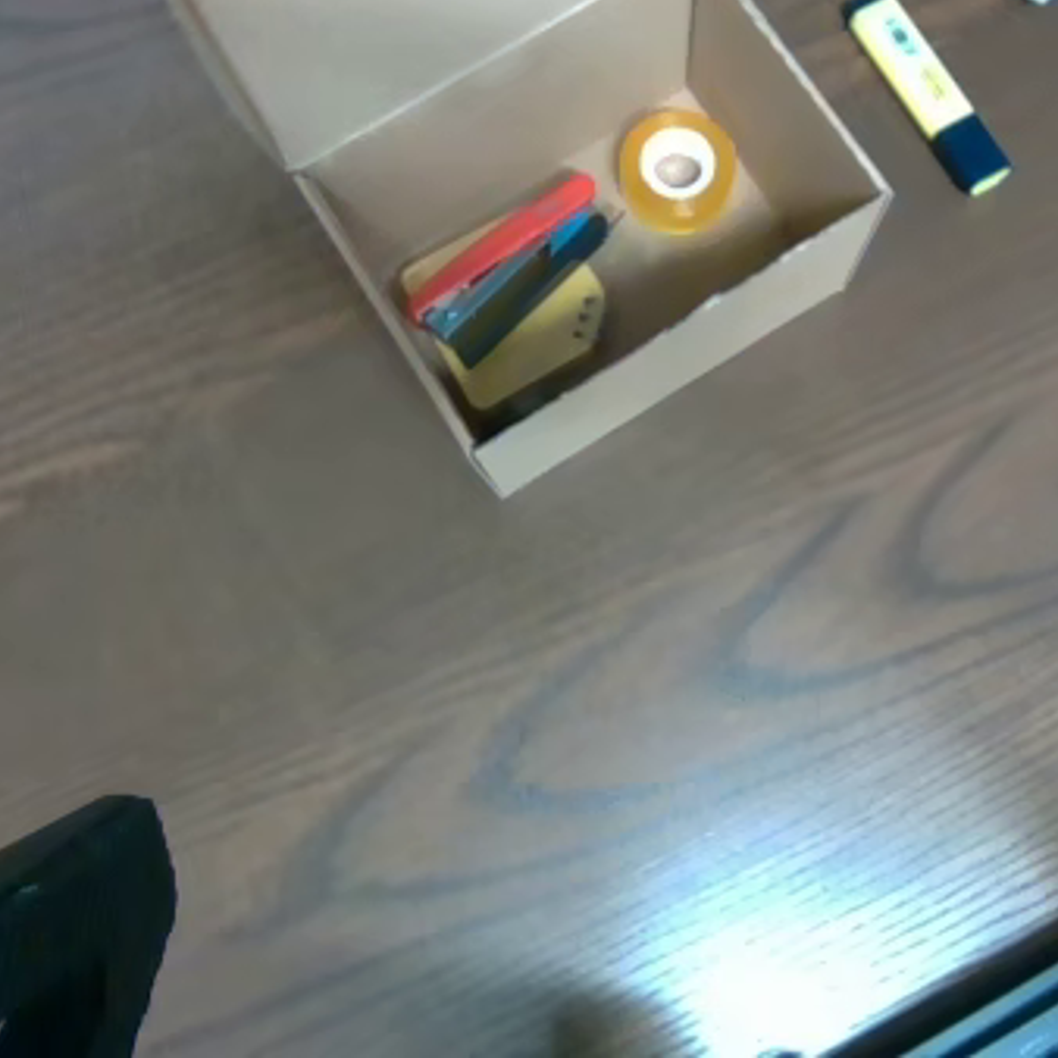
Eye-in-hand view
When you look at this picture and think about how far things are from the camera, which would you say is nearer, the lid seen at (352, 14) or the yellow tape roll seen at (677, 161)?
lid
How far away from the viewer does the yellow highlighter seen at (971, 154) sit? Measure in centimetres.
48.2
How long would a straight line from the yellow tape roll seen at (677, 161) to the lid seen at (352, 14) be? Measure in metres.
0.159
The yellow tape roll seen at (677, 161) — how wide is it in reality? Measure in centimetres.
5.6
